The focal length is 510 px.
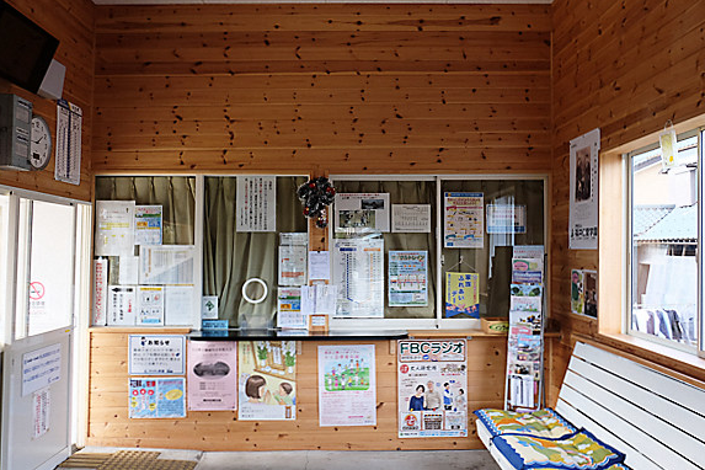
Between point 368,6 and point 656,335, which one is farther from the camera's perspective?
point 368,6

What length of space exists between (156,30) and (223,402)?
9.94ft

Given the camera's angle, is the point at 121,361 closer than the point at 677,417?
No

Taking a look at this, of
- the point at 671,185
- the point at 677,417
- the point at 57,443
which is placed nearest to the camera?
the point at 677,417

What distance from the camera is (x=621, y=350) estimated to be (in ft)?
10.0

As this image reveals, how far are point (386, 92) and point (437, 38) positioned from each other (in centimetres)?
60

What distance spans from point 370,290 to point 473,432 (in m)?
1.36

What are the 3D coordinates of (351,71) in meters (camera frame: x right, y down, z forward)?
(-0.01, -1.31, 4.08)

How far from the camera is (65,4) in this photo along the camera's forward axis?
12.2 ft

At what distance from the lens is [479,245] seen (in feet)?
13.3

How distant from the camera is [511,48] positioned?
4.10 metres

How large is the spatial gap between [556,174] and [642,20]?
1.33m

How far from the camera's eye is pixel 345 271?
4055 mm

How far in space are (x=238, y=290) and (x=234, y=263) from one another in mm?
218

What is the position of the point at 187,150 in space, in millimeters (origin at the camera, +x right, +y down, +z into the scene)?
(-1320, -675, 4079)

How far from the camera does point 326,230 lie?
159 inches

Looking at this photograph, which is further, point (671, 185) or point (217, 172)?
point (217, 172)

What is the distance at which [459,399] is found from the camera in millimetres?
3971

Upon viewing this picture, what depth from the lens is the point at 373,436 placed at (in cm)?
395

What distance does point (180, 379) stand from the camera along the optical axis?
13.0 ft

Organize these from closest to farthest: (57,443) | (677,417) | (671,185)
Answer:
(677,417) < (671,185) < (57,443)

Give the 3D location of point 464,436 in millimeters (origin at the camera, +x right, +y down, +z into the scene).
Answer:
(873, 1569, 3957)

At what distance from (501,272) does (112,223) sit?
3140mm
